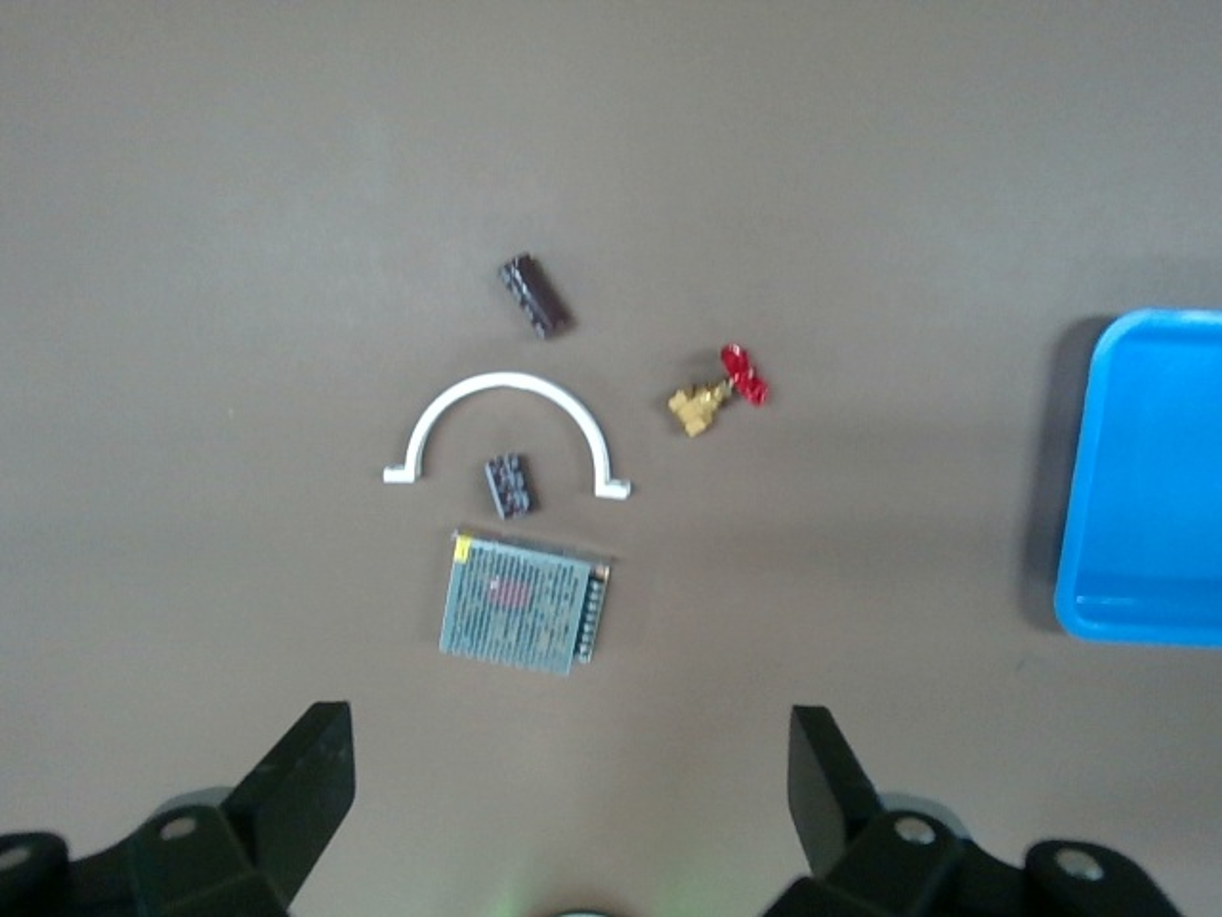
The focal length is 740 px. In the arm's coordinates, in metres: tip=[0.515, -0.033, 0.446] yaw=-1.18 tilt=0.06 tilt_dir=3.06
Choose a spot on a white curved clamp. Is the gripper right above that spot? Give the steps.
White curved clamp: pixel (608, 488)
Where the gripper would land: (620, 462)
Offset right in the picture ≈ -0.010 m
Offset up in the picture ≈ -0.017 m
Picture right, in the arm's axes = (cos(yaw), sin(yaw)) = (cos(-1.18), sin(-1.18)) = (0.381, -0.925)
Picture up, in the arm's axes = (-sin(yaw), cos(yaw)) = (0.925, 0.381)
Move = offset right × picture right + offset up × picture up = -0.010 × (0.381, -0.925) + (-0.017) × (0.925, 0.381) = (-0.020, 0.003) m
Target = tip + move = (0.515, -0.033) + (-0.020, 0.003) = (0.495, -0.030) m
Distance to move = √((-0.020)² + 0.003²) = 0.02022 m
Lined up (within 0.02 m)? 0.02022 ≥ 0.02, so no
